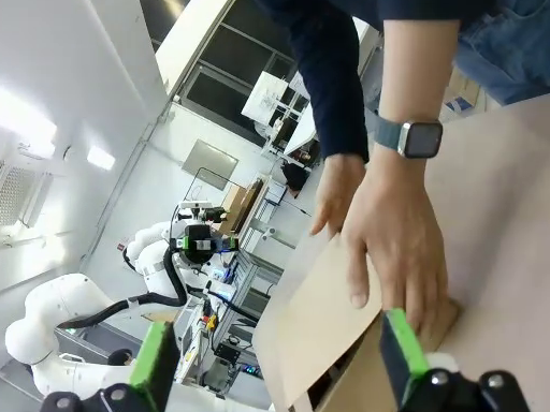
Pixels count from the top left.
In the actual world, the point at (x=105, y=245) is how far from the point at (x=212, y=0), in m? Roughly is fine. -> 4.4 metres
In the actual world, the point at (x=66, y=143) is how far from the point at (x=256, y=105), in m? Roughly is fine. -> 2.4 metres
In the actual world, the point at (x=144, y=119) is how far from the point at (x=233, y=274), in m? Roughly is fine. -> 3.5 metres
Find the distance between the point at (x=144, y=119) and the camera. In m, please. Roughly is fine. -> 5.3 metres
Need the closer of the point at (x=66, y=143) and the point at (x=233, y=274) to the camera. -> the point at (x=233, y=274)
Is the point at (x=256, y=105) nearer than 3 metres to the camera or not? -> no
